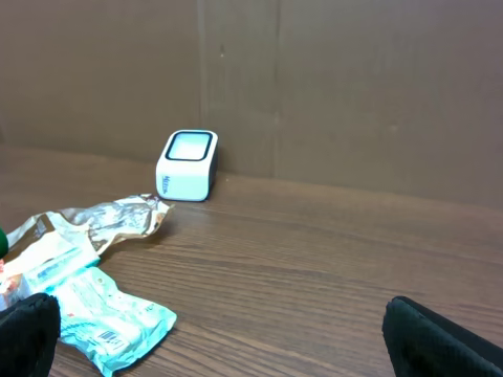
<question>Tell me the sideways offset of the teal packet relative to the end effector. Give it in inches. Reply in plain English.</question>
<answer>Compared with the fingertips, the teal packet sits off to the side by 3.7 inches to the left.</answer>
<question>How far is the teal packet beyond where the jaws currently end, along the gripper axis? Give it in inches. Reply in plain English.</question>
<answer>Projected onto the approach axis, the distance from the fingertips to the teal packet comes to 5.8 inches.</answer>
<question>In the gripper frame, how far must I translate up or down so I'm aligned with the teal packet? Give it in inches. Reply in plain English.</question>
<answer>For the arm to point straight at the teal packet, its up/down shift in the gripper's own frame is 6.3 inches down.</answer>
